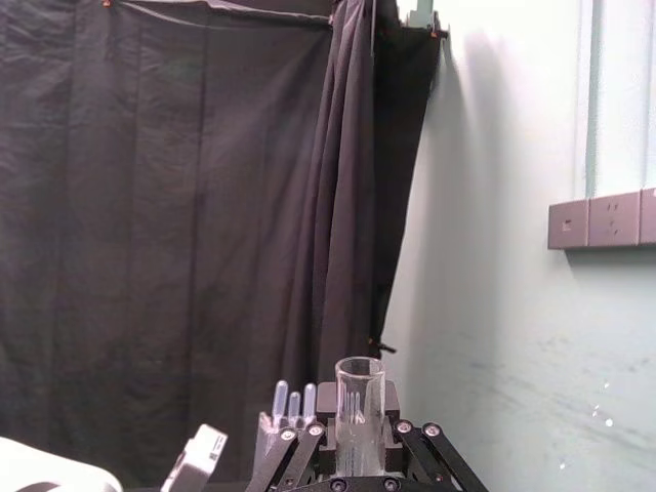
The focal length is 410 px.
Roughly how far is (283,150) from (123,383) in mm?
848

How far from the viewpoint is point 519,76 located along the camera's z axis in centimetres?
97.6

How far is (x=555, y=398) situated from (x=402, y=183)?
74.7 cm

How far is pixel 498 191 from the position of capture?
1.011 meters

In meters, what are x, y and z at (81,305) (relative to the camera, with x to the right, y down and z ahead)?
(-0.737, 0.158, 1.177)

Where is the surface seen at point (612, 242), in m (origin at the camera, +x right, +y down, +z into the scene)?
(0.467, -0.017, 0.666)

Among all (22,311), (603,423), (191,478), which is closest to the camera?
(191,478)

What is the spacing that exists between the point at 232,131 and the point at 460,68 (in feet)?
2.398

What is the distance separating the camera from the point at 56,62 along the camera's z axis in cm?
121.9

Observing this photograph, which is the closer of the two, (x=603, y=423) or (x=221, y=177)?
(x=603, y=423)

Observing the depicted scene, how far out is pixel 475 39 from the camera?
1.172 metres

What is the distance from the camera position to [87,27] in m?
1.234

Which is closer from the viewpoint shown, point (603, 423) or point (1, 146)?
point (603, 423)

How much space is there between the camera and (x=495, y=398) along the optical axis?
94.7 cm

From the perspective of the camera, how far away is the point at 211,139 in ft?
4.073

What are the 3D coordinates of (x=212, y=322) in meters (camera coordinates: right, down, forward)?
(-0.358, 0.210, 1.211)

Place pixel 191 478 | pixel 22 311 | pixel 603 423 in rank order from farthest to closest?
1. pixel 22 311
2. pixel 603 423
3. pixel 191 478

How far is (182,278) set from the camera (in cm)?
121.1

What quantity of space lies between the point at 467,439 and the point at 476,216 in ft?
1.903

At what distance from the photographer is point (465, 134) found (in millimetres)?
1170

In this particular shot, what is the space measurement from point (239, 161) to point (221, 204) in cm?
14.4

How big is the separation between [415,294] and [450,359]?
28.6 cm

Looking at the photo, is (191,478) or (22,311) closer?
(191,478)
